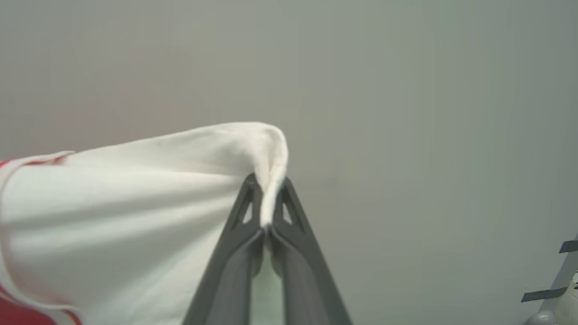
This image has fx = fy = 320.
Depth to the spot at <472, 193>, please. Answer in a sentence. It's roughly 13.6 inches from the lens.
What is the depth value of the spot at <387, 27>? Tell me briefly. 9.9 inches or so.
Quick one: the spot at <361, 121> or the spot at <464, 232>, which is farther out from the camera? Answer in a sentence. It would be the spot at <464, 232>.
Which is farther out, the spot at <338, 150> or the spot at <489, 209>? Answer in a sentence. The spot at <489, 209> is further.
